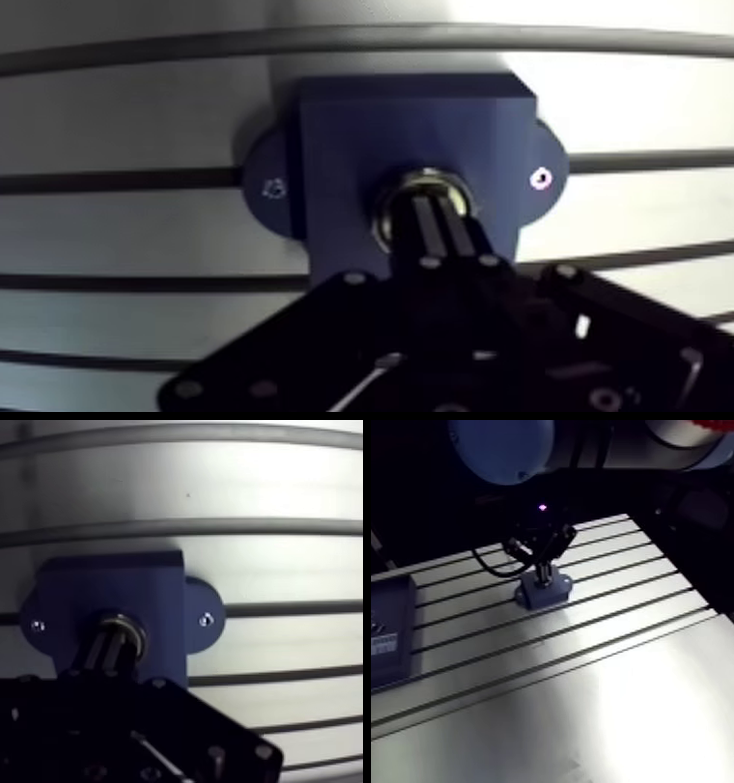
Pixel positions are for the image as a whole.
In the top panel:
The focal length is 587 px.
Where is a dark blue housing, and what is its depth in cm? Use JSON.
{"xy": [349, 140], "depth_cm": 17.9}
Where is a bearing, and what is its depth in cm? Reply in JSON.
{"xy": [397, 189], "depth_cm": 17.9}
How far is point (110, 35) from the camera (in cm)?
18.6
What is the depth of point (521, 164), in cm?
18.5
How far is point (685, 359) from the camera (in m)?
0.097
